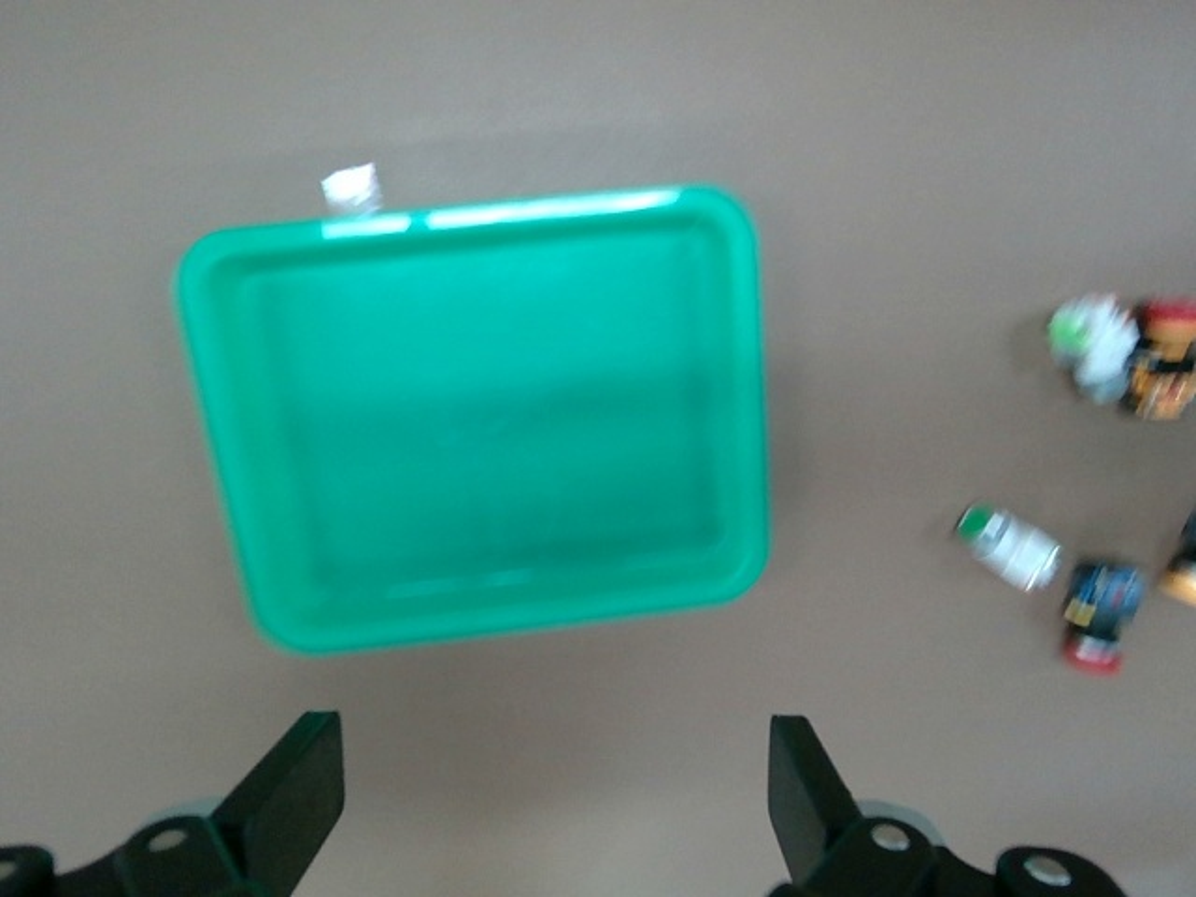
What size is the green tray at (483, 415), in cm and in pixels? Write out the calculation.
True size ~ 33.0 cm
Opposite edges: (213, 446), (760, 394)
Size in the image = sqrt((760 - 213)**2 + (446 - 394)**2) = 549 px
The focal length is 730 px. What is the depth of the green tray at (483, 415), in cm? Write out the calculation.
Depth = focal length * true size / size in the image = 730 * 33.0 / 549 = 43.9 cm
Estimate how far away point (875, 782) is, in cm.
58.2
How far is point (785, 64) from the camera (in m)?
0.423
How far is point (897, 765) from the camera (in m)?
0.580
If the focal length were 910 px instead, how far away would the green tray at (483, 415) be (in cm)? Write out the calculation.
Depth = focal length * true size / size in the image = 910 * 33.0 / 549 = 54.7 cm
